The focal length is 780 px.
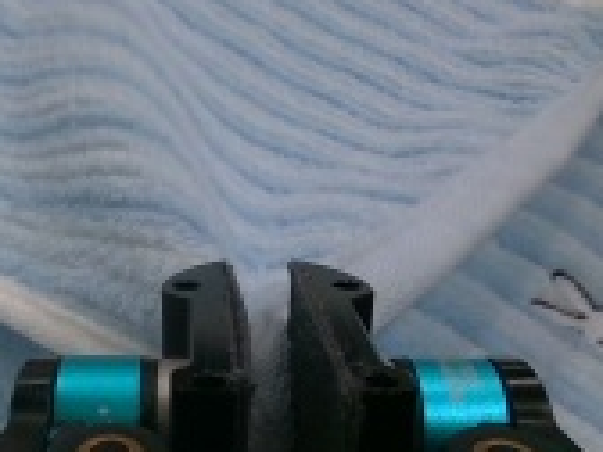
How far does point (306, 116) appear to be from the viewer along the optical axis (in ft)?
0.78

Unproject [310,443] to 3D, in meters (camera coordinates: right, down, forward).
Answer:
(0.001, 0.025, 0.089)

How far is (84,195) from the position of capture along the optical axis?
0.576 feet

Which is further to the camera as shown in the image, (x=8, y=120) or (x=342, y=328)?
(x=8, y=120)

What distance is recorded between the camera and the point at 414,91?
0.26m

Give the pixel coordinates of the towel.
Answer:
(177,95)

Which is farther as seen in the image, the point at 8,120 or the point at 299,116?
the point at 299,116

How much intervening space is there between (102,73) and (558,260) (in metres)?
0.13

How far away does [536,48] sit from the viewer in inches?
11.23

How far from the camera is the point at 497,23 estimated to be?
11.66 inches

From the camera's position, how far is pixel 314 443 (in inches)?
3.47

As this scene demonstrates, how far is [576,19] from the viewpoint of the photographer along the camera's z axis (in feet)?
0.99

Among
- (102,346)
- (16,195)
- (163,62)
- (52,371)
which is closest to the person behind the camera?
(52,371)

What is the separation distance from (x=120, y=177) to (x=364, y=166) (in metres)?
0.07

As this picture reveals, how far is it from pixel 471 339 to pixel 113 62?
0.390 ft

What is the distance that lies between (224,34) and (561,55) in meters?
0.11

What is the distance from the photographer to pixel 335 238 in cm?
19.7

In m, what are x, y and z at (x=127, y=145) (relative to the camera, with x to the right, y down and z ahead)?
(-0.042, -0.020, 0.186)
